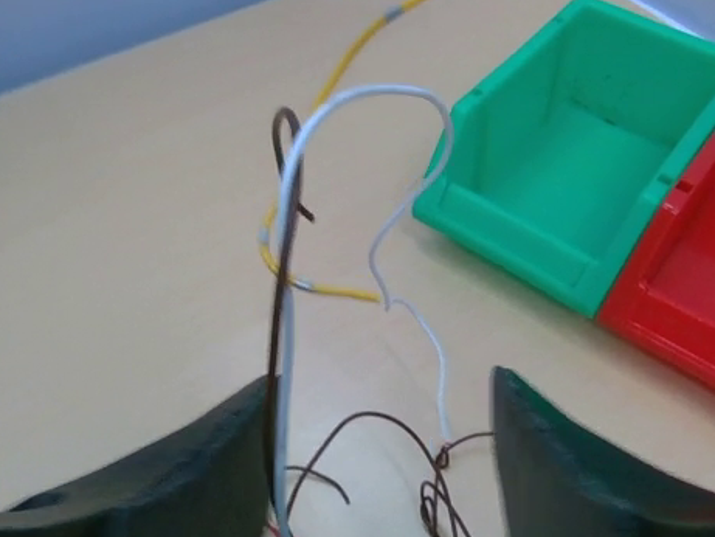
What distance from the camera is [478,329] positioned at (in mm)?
340

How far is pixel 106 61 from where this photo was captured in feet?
1.727

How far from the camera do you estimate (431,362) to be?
0.330m

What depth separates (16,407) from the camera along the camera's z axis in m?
0.336

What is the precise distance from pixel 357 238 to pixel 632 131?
207mm

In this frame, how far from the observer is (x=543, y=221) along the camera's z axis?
378 mm

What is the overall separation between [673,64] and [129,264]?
1.170ft

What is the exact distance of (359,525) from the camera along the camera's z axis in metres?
0.281

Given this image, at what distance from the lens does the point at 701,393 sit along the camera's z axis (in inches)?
11.96

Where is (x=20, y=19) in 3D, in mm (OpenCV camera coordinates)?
(-271, -201, 530)

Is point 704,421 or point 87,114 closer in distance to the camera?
point 704,421

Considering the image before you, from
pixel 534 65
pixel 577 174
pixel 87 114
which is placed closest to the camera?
pixel 534 65

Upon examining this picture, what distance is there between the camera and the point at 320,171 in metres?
0.428

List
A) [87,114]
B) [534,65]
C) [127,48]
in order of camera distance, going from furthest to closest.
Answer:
[127,48] → [87,114] → [534,65]

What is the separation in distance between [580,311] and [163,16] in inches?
18.51

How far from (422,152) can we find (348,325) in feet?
0.485

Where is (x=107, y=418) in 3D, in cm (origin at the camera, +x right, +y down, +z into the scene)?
(-13.0, 7.9, 32.7)

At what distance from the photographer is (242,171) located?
1.422ft

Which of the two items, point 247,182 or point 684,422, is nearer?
point 684,422

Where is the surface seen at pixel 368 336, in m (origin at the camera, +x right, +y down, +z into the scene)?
(0.007, 0.038, 0.344)

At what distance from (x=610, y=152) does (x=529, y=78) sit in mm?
85

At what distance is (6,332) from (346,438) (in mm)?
211
